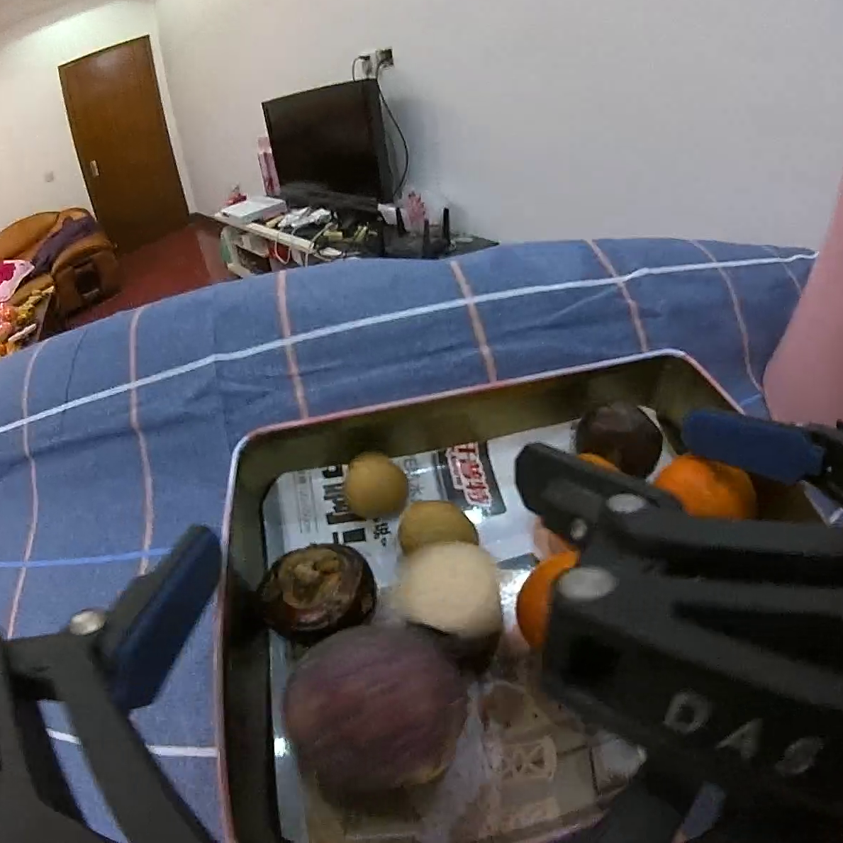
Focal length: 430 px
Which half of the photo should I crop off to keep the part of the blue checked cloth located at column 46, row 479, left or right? right
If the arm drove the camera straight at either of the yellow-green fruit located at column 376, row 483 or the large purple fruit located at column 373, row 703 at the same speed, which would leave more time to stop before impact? the yellow-green fruit
